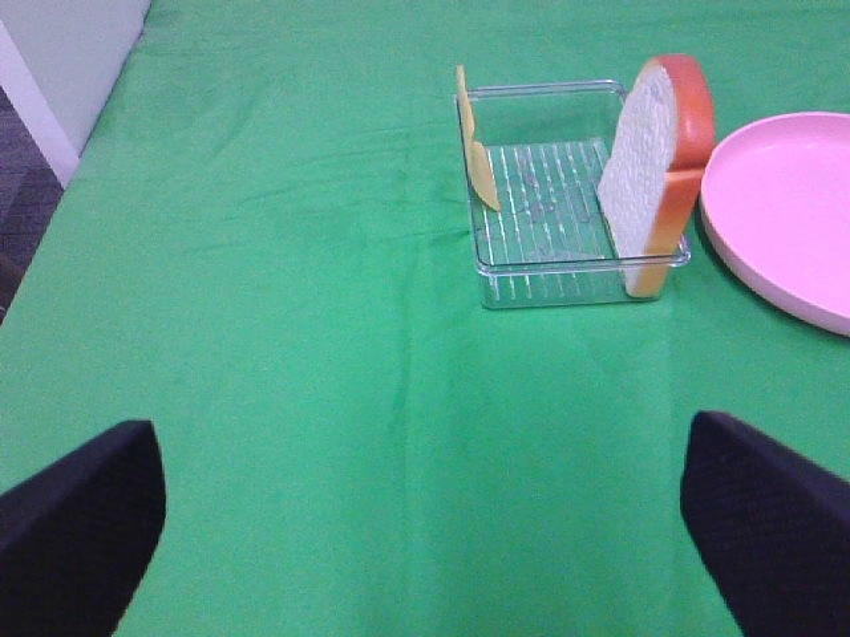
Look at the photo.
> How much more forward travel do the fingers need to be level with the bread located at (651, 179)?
Roughly 28.6 cm.
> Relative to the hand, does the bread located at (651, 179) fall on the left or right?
Right.
